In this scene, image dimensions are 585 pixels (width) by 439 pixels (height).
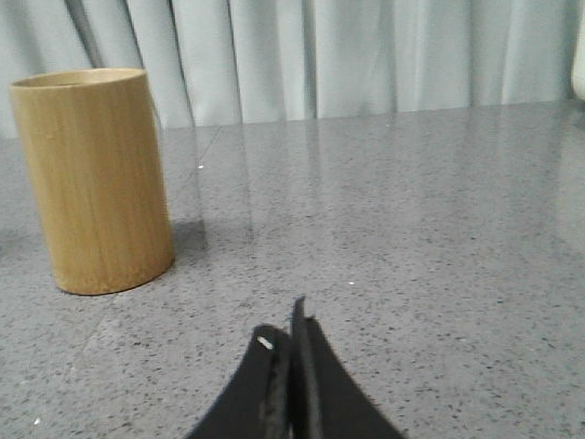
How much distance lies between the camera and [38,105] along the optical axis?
29.2 cm

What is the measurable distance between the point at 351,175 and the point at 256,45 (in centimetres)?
30.0

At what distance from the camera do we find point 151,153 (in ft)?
1.101

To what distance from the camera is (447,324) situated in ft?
0.932

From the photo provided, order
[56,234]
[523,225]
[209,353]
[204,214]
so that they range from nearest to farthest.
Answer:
1. [209,353]
2. [56,234]
3. [523,225]
4. [204,214]

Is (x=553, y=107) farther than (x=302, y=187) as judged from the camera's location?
Yes

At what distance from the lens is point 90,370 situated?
0.269 metres

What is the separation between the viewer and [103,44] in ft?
2.366

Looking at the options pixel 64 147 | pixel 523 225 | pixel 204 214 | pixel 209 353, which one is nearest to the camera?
pixel 209 353

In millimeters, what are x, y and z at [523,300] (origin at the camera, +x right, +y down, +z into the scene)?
(128, 45, 301)

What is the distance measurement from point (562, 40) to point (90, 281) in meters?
0.666

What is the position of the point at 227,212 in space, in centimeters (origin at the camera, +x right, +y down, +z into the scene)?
(-5.6, -0.6, 45.6)

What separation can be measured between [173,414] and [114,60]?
2.007ft

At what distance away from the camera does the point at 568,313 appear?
0.941 ft

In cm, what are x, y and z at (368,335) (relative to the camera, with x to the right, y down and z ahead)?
(3.9, 6.1, 28.0)

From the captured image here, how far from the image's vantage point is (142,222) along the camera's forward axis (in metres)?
0.334

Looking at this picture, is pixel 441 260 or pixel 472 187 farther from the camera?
pixel 472 187

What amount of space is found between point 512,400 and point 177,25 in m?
0.650

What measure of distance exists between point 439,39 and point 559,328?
0.528 metres

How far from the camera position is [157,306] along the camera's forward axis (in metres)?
0.321

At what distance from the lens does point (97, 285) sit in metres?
0.334

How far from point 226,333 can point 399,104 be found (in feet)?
1.815

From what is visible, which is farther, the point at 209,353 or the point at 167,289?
the point at 167,289
